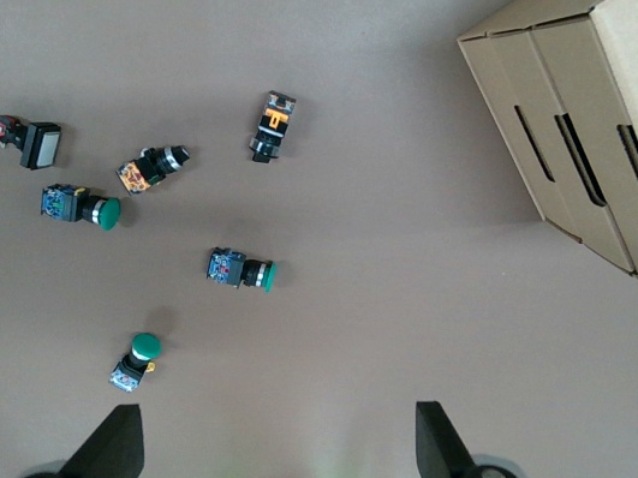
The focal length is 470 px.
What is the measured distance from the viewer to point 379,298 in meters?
0.598

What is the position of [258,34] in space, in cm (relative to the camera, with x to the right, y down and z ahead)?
(-6.4, -21.6, 48.8)

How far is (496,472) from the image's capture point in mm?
104

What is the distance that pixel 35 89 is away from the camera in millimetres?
499

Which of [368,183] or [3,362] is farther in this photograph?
[3,362]

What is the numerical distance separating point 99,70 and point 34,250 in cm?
23.6

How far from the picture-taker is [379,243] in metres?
0.572

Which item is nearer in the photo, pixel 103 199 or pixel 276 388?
pixel 103 199

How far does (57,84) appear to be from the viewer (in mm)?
498

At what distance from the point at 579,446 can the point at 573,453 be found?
1.5 centimetres

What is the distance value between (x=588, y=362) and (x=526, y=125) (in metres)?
0.382

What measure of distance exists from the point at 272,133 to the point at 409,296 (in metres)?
0.270

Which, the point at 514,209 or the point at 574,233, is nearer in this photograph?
the point at 574,233

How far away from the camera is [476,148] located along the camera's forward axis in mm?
536

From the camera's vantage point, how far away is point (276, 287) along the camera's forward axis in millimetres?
588

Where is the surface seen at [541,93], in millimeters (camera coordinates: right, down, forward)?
(180, -118, 377)

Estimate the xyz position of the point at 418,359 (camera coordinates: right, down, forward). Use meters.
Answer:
(0.135, 0.164, 0.632)

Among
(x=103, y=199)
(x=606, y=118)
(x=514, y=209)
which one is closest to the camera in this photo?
(x=606, y=118)

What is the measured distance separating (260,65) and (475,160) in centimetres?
26.5

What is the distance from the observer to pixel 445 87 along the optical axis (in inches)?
20.16

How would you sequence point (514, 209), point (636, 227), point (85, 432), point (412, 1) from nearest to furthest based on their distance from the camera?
point (636, 227) → point (412, 1) → point (514, 209) → point (85, 432)

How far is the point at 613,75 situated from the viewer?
27.5 centimetres

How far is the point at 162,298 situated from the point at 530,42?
0.485m
